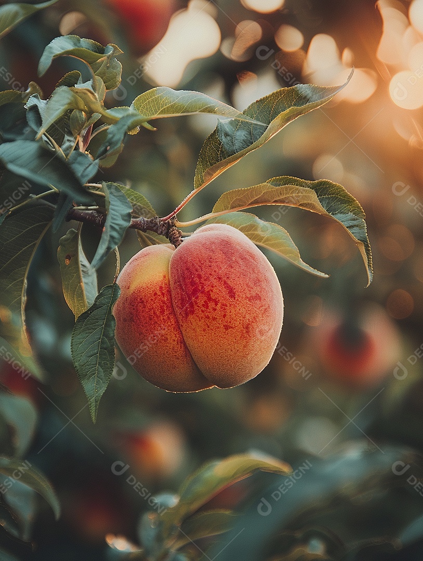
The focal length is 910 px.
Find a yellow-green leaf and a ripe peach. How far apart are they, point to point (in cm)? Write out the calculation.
Yellow-green leaf: at (307, 200), depth ≈ 37.3 cm
Ripe peach: at (199, 311), depth ≈ 38.9 cm
Offset in the image plane ≈ 6.4 cm
Depth offset = 38.9 − 37.3 = 1.6 cm
Total distance = √(offset in the image plane² + depth offset²) = √(6.4² + 1.6²) = 6.6 cm
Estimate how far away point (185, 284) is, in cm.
39.4
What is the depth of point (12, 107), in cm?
34.6
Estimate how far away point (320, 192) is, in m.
0.381
